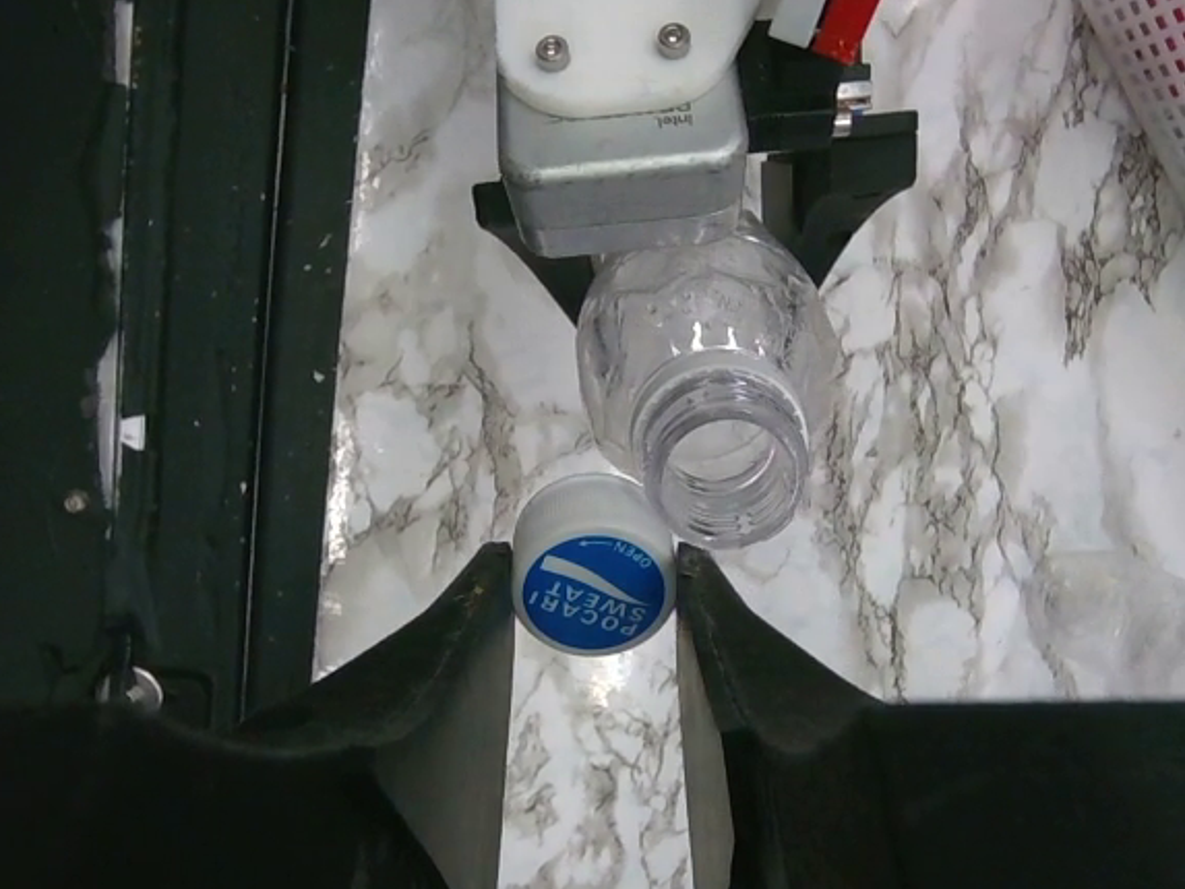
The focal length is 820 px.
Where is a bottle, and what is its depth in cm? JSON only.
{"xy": [706, 346], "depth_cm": 15.0}
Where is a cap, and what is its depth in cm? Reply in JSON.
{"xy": [592, 548], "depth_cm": 13.1}
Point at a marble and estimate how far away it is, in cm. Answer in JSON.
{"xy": [1051, 393], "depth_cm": 43.7}
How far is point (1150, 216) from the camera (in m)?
0.429
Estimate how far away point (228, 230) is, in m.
0.375
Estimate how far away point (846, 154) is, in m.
0.184
